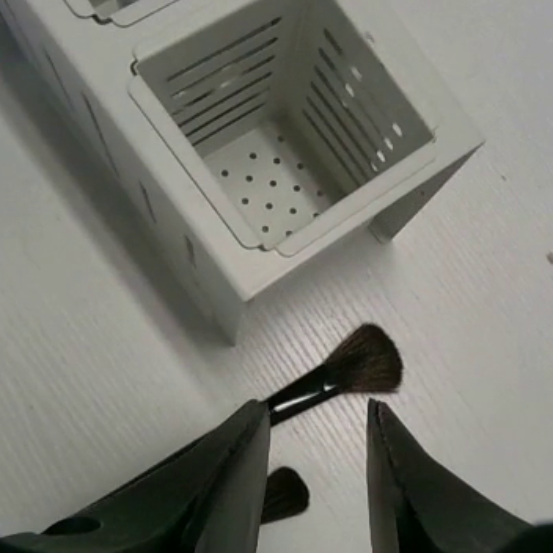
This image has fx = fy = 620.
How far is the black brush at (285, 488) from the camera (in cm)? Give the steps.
Physical size ≈ 2.6 cm
Edge pixels: (285, 467), (285, 519)
Apparent size = 519 - 467 = 52 px
Depth = focal length · physical size / apparent size = 620 · 2.6 / 52 = 31.0 cm
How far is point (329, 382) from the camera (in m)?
0.324
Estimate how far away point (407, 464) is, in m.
0.104
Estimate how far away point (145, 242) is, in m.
0.323
